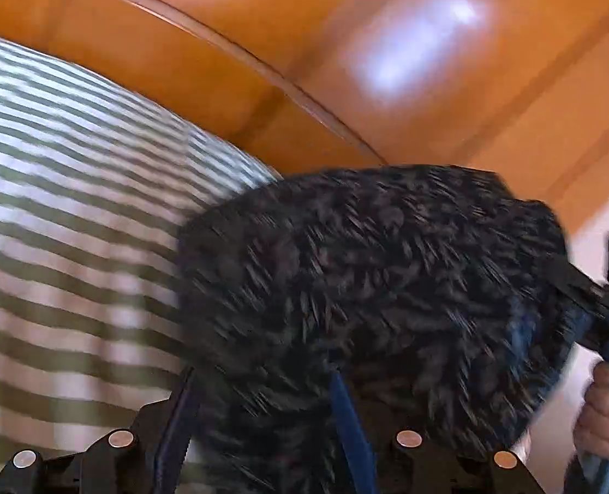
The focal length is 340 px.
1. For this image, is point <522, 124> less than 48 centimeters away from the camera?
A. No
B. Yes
A
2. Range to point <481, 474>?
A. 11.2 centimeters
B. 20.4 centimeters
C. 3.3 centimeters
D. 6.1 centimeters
D
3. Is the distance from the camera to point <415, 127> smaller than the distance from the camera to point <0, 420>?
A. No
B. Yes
A
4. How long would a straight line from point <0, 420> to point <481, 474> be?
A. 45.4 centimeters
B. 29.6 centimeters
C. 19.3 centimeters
C
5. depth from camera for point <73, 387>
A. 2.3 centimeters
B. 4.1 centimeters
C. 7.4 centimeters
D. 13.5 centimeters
D
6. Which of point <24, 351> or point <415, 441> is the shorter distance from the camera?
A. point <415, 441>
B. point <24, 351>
A
